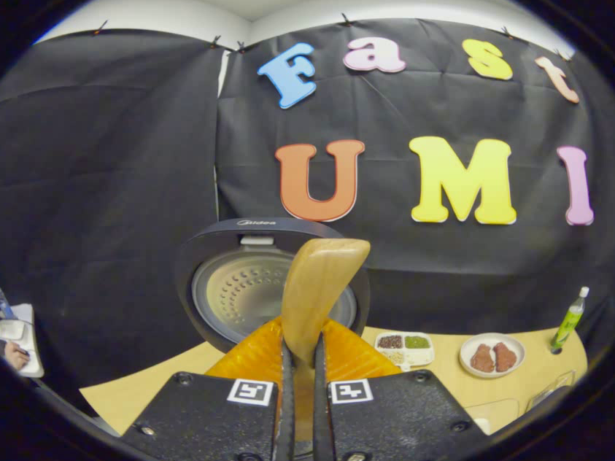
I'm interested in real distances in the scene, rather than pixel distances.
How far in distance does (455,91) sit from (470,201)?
0.463 m

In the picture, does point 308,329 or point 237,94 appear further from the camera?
point 237,94

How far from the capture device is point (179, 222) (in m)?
0.778

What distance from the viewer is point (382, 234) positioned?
0.725 m

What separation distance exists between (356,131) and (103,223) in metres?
1.011

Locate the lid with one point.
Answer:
(240, 289)

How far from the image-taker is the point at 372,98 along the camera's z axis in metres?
0.682

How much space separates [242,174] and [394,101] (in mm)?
647

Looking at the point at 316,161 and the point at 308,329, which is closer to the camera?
the point at 308,329

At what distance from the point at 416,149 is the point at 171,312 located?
1.198 m

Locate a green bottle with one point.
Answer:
(569, 316)

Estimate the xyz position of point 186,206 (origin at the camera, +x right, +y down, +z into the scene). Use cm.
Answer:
(-45.8, -10.3, 79.8)

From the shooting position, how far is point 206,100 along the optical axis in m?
0.779

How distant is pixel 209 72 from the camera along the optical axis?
0.742 m

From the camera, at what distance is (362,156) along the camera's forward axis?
722 millimetres

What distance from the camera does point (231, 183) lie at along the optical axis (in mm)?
871

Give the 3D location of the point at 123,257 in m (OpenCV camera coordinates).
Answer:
(-0.717, 0.124, 0.703)

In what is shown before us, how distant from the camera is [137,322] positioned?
28.21 inches

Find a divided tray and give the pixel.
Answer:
(407, 347)

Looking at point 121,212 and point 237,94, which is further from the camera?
point 237,94

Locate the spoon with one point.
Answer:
(318, 285)
